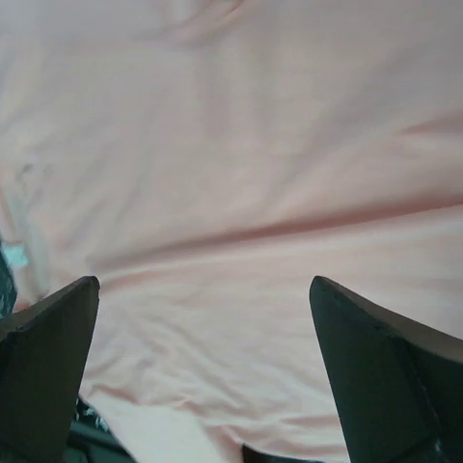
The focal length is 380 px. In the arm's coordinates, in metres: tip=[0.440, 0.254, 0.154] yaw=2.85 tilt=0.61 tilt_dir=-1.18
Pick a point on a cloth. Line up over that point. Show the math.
Cloth: pixel (206, 169)
Spot straight below the gripper: (285, 189)
Gap right in the picture ≈ -0.060 m
Gap up in the picture ≈ 0.009 m
Picture right, in the arm's axes = (cos(yaw), sin(yaw)) = (cos(2.85), sin(2.85)) = (-0.958, 0.287)
Picture up, in the arm's axes = (-sin(yaw), cos(yaw)) = (-0.287, -0.958)
Move = gap right · picture right + gap up · picture up = -0.060 · (-0.958, 0.287) + 0.009 · (-0.287, -0.958) = (0.055, -0.026) m
Target = tip + move = (0.440, 0.254) + (0.055, -0.026) = (0.495, 0.228) m
Length of the move = √(0.055² + (-0.026)²) = 0.061 m
Lined up before the move (within 0.02 m)? 0.061 ≥ 0.02, so no
